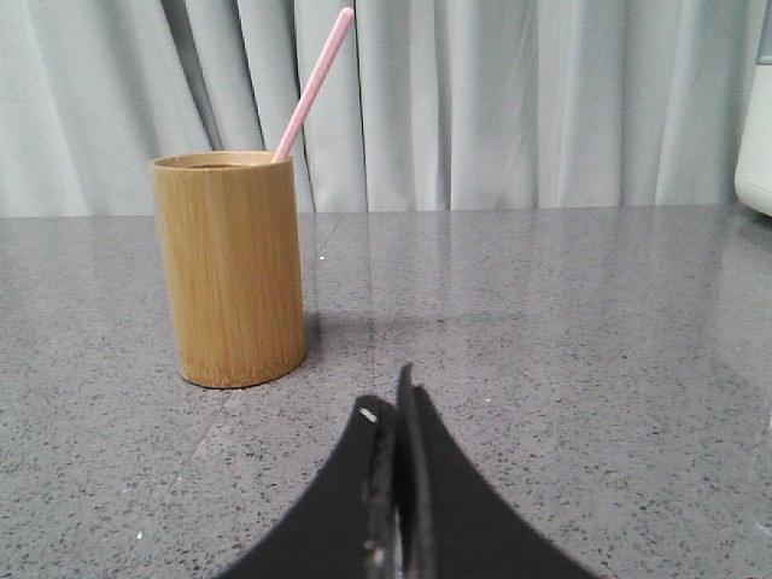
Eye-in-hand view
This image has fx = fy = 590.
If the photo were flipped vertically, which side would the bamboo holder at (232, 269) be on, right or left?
left
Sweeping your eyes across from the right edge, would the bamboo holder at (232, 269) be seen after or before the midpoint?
after
